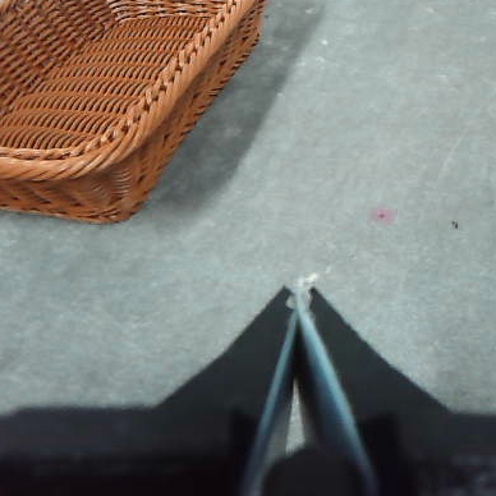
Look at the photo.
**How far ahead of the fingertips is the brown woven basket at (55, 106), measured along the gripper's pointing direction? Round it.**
Approx. 28 cm.

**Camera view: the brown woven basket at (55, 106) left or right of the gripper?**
Left.

